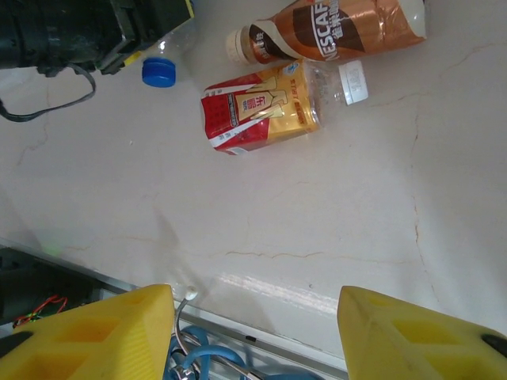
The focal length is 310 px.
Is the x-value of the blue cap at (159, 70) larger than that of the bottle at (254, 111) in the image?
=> no
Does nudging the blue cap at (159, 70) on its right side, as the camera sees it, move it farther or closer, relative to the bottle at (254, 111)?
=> farther
